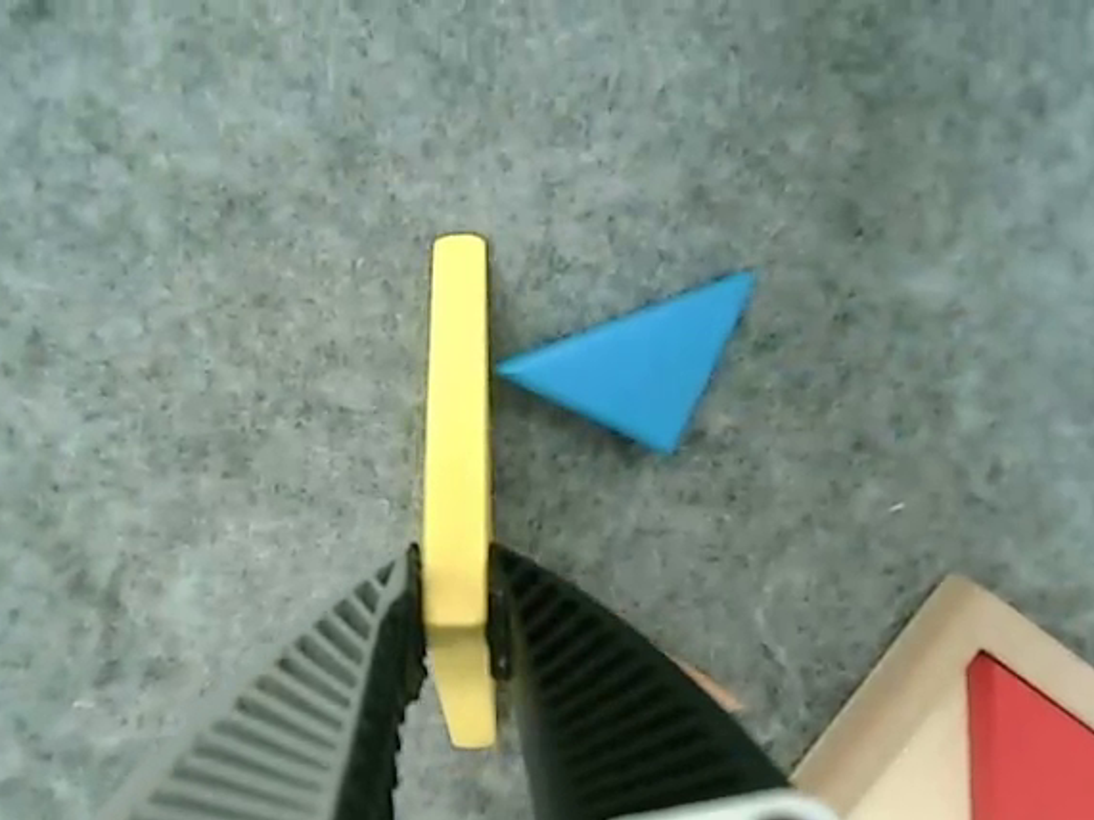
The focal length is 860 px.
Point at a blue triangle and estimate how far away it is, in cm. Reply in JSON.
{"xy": [638, 363], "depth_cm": 13.2}
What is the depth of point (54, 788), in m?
0.149
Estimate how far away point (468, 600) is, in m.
0.119
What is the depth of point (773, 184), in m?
0.131
